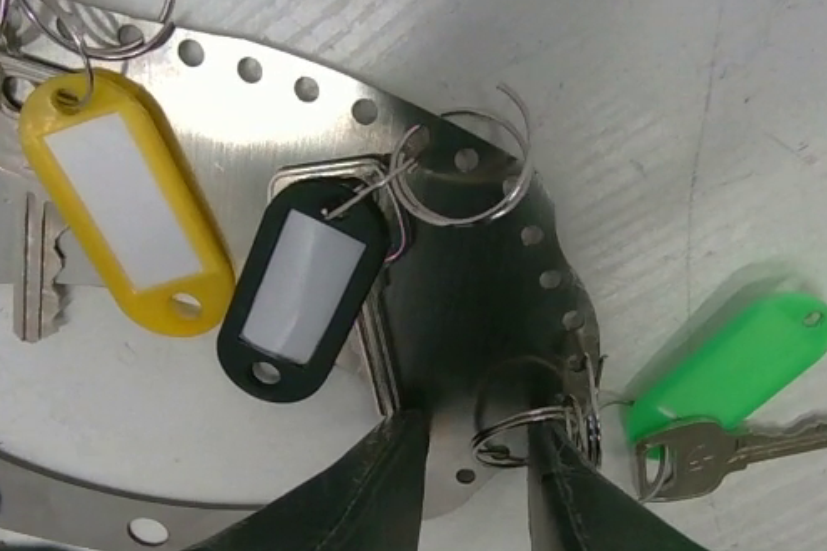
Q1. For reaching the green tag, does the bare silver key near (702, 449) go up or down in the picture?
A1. Up.

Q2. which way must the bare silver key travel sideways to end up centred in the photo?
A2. Left.

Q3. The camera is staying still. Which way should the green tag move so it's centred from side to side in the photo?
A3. Left.

